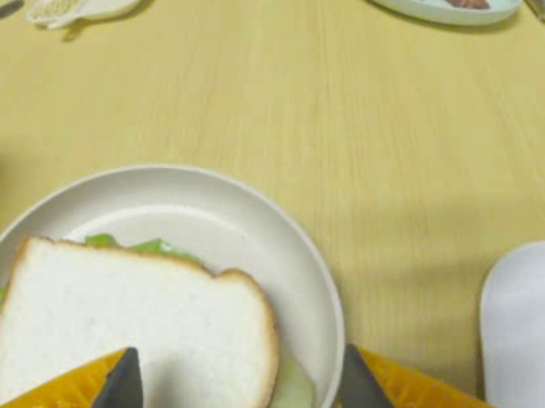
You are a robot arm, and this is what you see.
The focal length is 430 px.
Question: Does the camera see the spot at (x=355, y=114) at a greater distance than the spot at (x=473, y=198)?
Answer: yes

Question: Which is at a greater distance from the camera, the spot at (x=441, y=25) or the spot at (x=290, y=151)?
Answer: the spot at (x=441, y=25)

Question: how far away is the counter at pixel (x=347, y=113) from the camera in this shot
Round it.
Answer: approx. 32 centimetres

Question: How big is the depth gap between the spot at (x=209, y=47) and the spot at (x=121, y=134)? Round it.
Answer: approx. 6 centimetres

